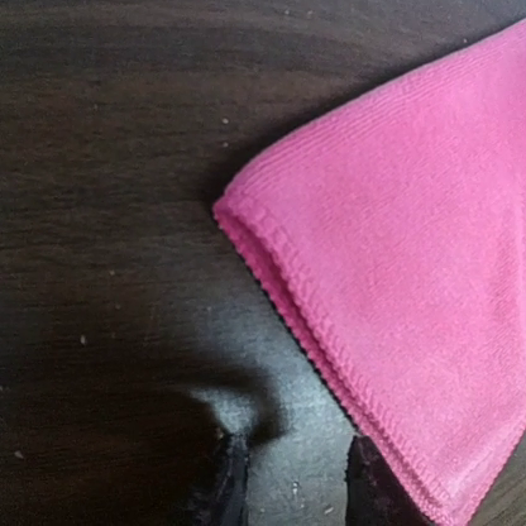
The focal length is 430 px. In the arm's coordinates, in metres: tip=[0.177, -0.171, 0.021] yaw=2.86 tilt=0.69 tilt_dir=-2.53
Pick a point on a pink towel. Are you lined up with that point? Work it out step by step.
Pink towel: at (434, 234)
Spot straight below the gripper: (271, 436)
Error right in the image ≈ 0.054 m
Error up in the image ≈ 0.056 m
Image right, in the arm's axes = (cos(yaw), sin(yaw)) = (cos(2.86), sin(2.86)) = (-0.961, 0.278)
Image up, in the arm's axes = (-sin(yaw), cos(yaw)) = (-0.278, -0.961)
Move = error right · image right + error up · image up = 0.054 · (-0.961, 0.278) + 0.056 · (-0.278, -0.961) = (-0.067, -0.039) m
Goal = tip + move = (0.177, -0.171) + (-0.067, -0.039) = (0.110, -0.210) m
Length of the move = √((-0.067)² + (-0.039)²) = 0.078 m
Lined up (within 0.02 m)? 0.078 ≥ 0.02, so no
